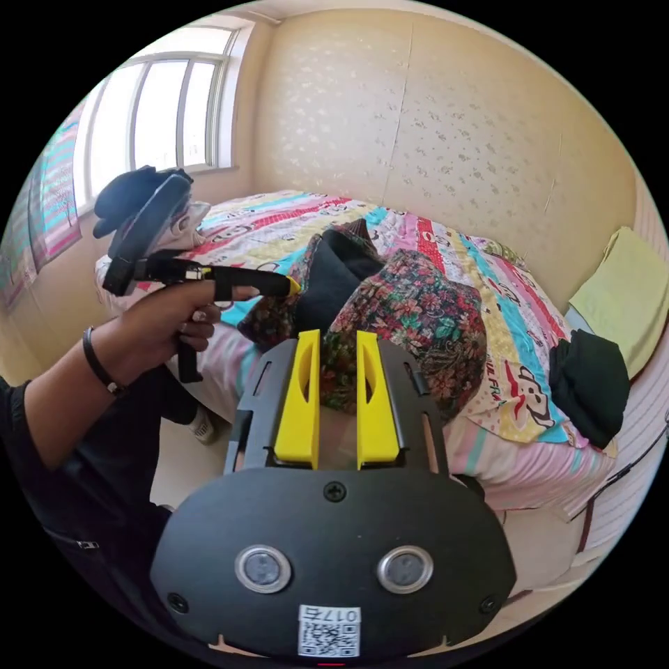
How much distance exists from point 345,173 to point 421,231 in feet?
3.001

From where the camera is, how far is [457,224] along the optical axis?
50.97 inches

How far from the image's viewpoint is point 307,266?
30.3cm

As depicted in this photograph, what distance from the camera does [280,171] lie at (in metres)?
1.474

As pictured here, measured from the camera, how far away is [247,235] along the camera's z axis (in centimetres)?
61.8

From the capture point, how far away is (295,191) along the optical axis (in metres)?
1.532

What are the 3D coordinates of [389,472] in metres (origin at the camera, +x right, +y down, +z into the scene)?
(0.016, 0.038, 0.048)

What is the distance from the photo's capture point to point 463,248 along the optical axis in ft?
3.351

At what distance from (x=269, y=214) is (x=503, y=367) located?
113.1cm

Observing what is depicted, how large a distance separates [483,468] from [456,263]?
2.641 feet

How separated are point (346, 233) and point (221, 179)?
1893 mm

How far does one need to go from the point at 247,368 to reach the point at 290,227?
676mm

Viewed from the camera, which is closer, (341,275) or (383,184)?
(341,275)

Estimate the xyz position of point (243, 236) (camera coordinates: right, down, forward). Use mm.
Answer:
(-328, -379, 609)

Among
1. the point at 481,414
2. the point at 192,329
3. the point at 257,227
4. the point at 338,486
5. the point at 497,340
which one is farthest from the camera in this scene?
the point at 257,227

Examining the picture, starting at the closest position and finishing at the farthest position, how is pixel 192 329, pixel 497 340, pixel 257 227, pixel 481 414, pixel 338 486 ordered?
pixel 338 486, pixel 192 329, pixel 481 414, pixel 497 340, pixel 257 227

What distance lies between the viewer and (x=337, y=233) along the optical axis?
14.62 inches

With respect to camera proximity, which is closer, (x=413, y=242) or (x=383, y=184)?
(x=413, y=242)

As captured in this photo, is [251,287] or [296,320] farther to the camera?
[296,320]

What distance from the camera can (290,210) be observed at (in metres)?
0.943

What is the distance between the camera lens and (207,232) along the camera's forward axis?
2.129ft

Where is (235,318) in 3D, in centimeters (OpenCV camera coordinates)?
(-16.5, -3.7, 30.4)

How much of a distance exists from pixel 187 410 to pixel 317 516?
2.451 feet
